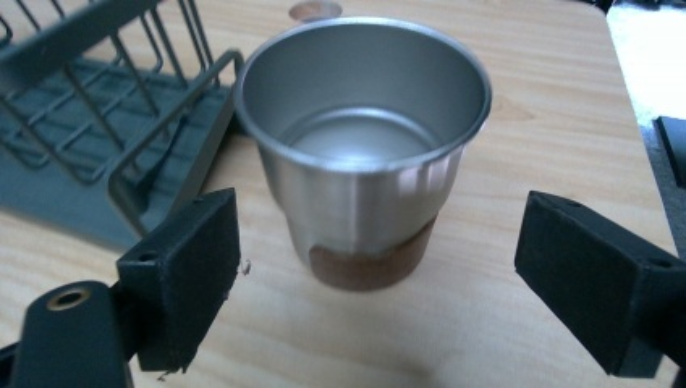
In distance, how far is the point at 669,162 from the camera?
0.975 metres

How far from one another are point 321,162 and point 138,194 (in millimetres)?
108

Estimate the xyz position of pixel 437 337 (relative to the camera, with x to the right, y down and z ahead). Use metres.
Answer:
(0.038, 0.057, 0.140)

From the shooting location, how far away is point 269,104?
0.130m

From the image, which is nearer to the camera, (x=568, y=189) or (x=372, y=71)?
(x=372, y=71)

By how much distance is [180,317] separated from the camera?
2.53 inches

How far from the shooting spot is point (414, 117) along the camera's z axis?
14.1 cm

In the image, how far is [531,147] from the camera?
0.206 metres

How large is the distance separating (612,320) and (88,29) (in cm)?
14.4

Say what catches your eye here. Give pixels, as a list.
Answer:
- steel cup (361, 146)

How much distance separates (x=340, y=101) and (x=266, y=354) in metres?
0.107

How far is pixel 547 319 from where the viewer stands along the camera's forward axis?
0.144 metres

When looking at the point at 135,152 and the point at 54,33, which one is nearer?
the point at 54,33

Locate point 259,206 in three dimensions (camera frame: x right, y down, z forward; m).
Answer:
(-0.043, 0.006, 0.182)

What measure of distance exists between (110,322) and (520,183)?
7.49 inches

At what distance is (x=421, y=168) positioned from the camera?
87 millimetres

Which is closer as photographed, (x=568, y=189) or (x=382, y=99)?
(x=382, y=99)

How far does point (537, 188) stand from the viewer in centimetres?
18.6
